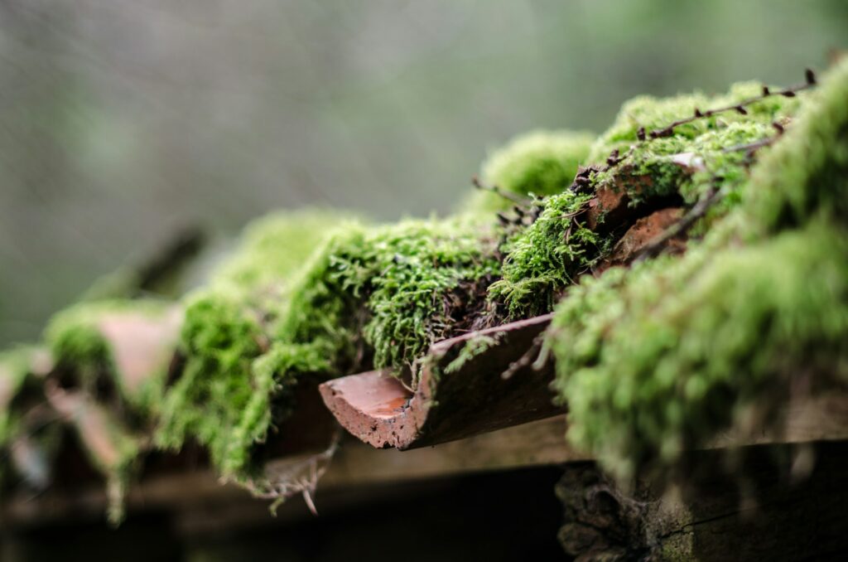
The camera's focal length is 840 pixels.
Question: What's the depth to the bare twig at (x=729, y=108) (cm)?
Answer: 52.1 centimetres

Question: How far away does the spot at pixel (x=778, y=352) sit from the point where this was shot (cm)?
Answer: 37.1 centimetres

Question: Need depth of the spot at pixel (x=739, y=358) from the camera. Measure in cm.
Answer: 37.6 centimetres

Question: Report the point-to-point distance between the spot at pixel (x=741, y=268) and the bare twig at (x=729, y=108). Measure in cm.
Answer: 17.9 centimetres

